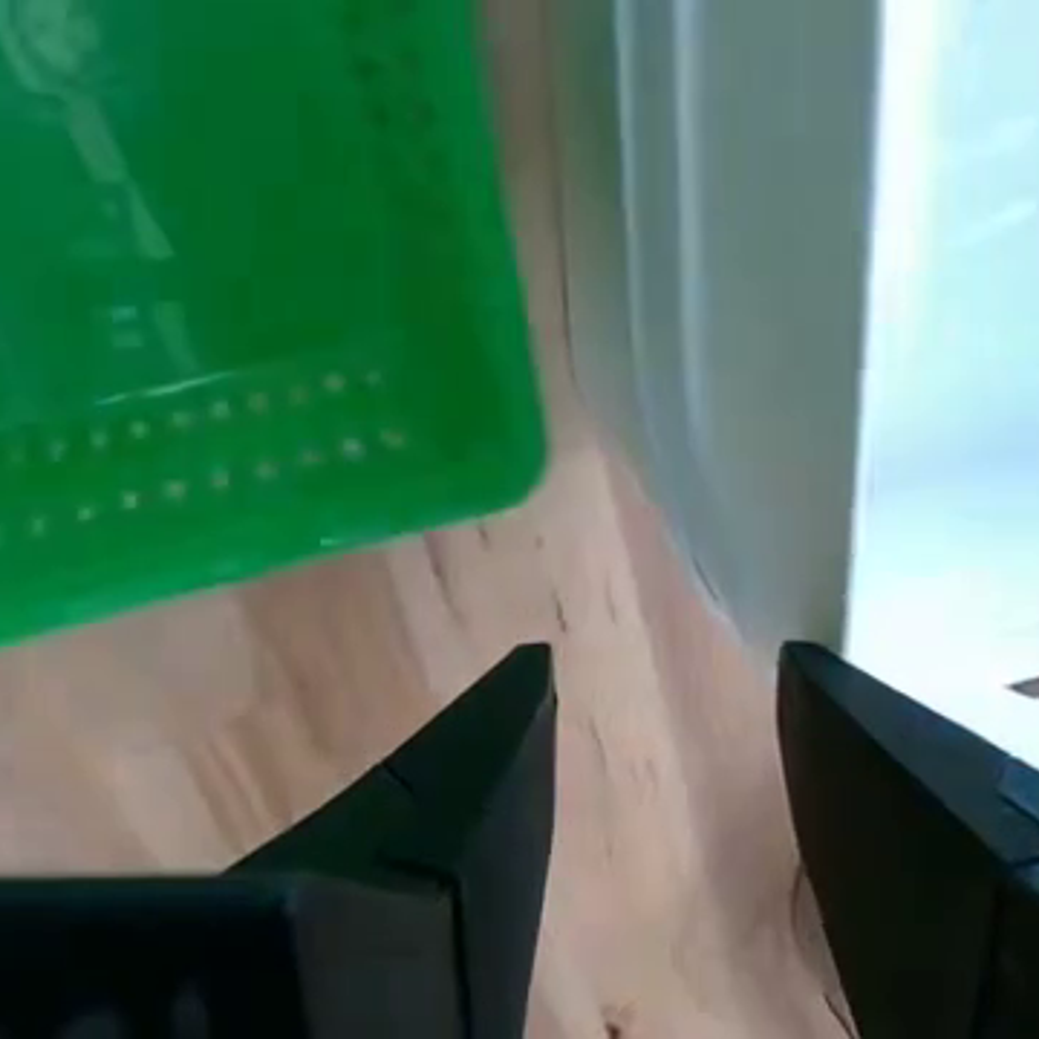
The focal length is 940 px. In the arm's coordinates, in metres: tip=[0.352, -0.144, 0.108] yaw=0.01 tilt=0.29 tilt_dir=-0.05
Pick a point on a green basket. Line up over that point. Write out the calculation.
Green basket: pixel (90, 333)
Where the gripper would land: (489, 425)
Offset right in the image ≈ -0.077 m
Offset up in the image ≈ 0.027 m
Image right, in the arm's axes = (cos(yaw), sin(yaw)) = (cos(0.01), sin(0.01)) = (1.000, 0.010)
Image up, in the arm's axes = (-sin(yaw), cos(yaw)) = (-0.010, 1.000)
Move = offset right · image right + offset up · image up = -0.077 · (1.000, 0.010) + 0.027 · (-0.010, 1.000) = (-0.077, 0.026) m
New position = tip + move = (0.352, -0.144) + (-0.077, 0.026) = (0.275, -0.118) m
Length of the move = √((-0.077)² + 0.026²) = 0.081 m
Already lined up (within 0.02 m)? 0.081 ≥ 0.02, so no
